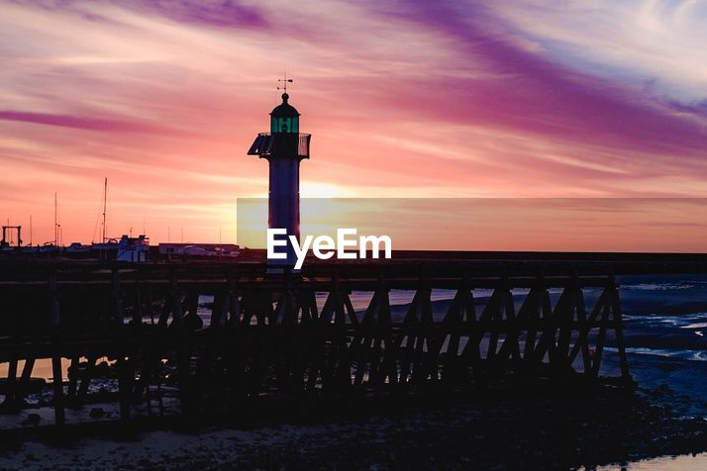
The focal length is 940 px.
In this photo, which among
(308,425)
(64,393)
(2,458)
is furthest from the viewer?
(64,393)

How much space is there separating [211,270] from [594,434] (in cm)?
1059

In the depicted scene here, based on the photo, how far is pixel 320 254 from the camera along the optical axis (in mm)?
36675

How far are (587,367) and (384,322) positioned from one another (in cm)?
622

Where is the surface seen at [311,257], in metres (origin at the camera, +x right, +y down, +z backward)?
(-1.53, 0.83, -34.94)

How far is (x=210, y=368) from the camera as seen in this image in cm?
1991

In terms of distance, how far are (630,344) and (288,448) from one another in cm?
2452

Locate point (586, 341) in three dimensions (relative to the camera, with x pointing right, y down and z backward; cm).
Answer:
(641, 293, -2541)

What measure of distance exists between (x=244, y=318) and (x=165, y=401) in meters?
8.96

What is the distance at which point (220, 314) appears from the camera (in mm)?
21914

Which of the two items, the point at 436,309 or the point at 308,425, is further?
the point at 436,309

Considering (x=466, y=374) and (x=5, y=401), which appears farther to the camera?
(x=466, y=374)

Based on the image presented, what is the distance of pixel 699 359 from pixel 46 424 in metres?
24.7

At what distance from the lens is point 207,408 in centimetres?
1899

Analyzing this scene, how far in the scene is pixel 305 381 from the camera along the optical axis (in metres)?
25.5

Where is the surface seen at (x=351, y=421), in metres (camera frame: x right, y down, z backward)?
(-0.04, 3.98, -20.12)

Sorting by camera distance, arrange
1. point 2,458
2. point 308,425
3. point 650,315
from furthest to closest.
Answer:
point 650,315
point 308,425
point 2,458

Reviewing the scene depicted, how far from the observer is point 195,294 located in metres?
21.4

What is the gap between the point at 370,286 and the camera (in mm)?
23886

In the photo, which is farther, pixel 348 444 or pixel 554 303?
pixel 554 303

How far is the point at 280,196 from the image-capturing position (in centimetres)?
3253

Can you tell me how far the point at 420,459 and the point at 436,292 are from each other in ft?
180

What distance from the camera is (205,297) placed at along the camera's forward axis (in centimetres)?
7497
